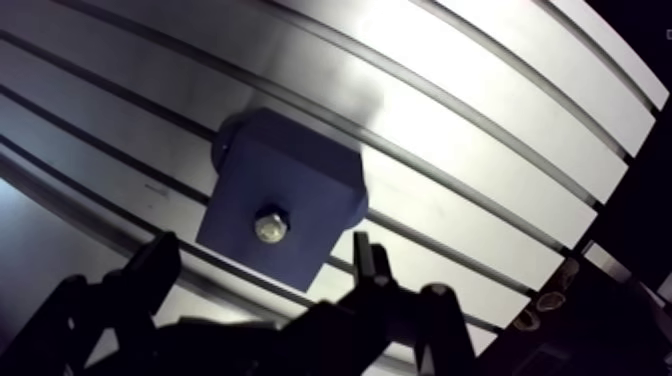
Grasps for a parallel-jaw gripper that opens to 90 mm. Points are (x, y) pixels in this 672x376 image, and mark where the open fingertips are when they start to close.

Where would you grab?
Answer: [[212, 171], [347, 235]]

